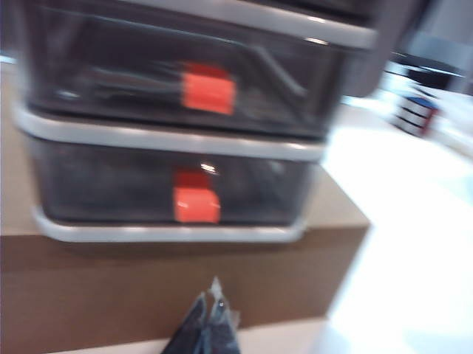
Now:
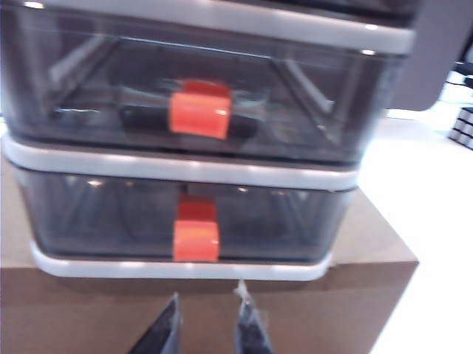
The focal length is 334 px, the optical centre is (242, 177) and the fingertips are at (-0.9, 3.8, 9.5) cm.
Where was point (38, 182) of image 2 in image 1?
[50, 152]
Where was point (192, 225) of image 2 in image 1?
[193, 192]
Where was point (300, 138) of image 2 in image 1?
[277, 116]
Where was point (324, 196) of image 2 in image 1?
[299, 167]
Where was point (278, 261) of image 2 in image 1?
[261, 225]
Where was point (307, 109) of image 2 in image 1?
[280, 92]
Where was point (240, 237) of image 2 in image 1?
[228, 203]
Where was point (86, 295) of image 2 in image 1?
[88, 259]
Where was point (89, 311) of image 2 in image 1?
[90, 275]
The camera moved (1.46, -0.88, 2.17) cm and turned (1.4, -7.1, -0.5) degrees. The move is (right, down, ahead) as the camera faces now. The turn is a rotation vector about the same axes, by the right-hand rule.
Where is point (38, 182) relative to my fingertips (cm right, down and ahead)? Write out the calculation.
Same point in image 1: (50, 152)
Lens distortion: small
With the camera's turn undone = (50, 152) rotated by (-1.4, 7.1, 0.5) degrees = (102, 160)
Shift in x = 102 - 38 = 64 px
Pixels from centre = 102 - 242 = -140 px
Depth = (focal length * move right - pixels from centre * move ahead) / shift = (334 * 1.46 - (-140) * 2.17) / 64 = (487.64 - (-303.8)) / 64 = 791.44 / 64 = 12.4 cm
Right of the camera = (x - centre x) * depth / focal length = (38 - 242) * 12.4 / 334 = -7.6 cm
Down from the camera = (y - centre y) * depth / focal length = (182 - 177) * 12.4 / 334 = 0.2 cm
From the fingertips = (right, down, depth) - fingertips = (-7.6, 0.2, 12.4) - (-0.9, 3.8, 9.5) = (-6.7, -3.6, 2.9) cm
Between the fingers? no
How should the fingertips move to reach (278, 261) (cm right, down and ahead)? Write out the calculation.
Same point in image 1: (261, 225)
Lens distortion: small
With the camera's turn undone = (261, 225) rotated by (-1.4, 7.1, 0.5) degrees = (303, 234)
Shift in y = 234 - 261 = -27 px
Pixels from centre = 234 - 177 = 57 px
Depth = (focal length * move down - pixels from centre * move ahead) / shift = (334 * (-0.88) - 57 * 2.17) / (-27) = (-293.92 - 123.69) / (-27) = -417.61 / (-27) = 15.5 cm
Right of the camera = (x - centre x) * depth / focal length = (278 - 242) * 15.5 / 334 = 1.7 cm
Down from the camera = (y - centre y) * depth / focal length = (261 - 177) * 15.5 / 334 = 3.9 cm
From the fingertips = (right, down, depth) - fingertips = (1.7, 3.9, 15.5) - (-0.9, 3.8, 9.5) = (2.6, 0.1, 6.0) cm
Between the fingers? no
